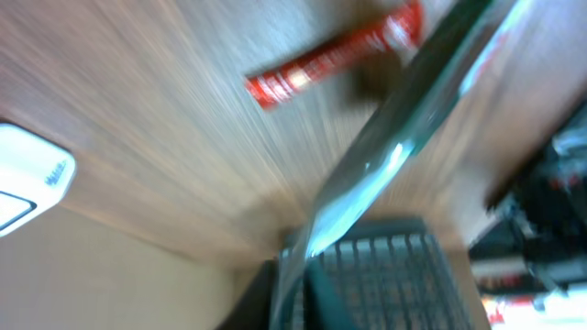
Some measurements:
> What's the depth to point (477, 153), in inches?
Estimated at 16.3 in.
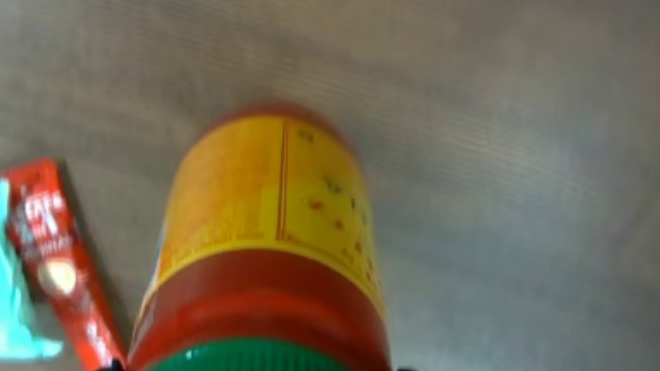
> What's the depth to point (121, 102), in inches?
Estimated at 8.8 in.
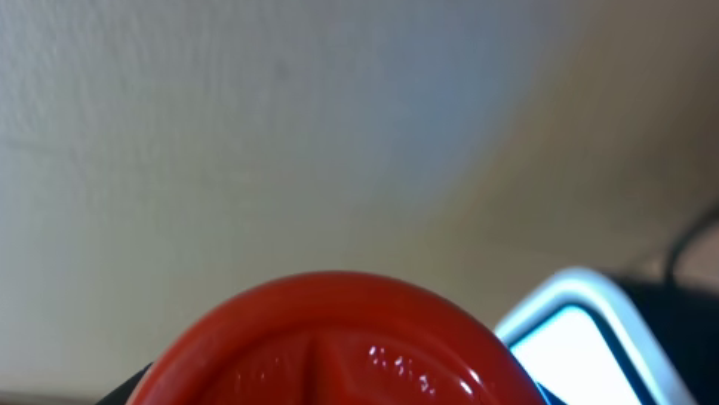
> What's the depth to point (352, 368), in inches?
Estimated at 2.7 in.
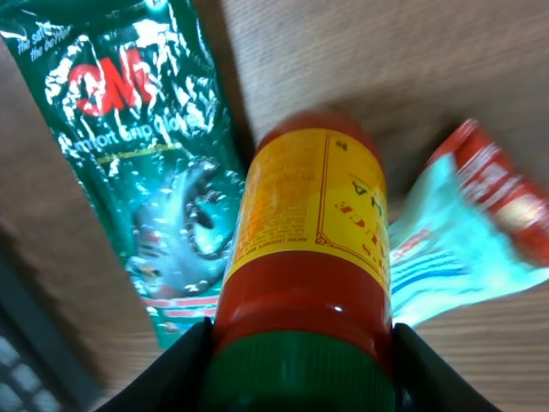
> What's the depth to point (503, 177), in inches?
Estimated at 6.6 in.
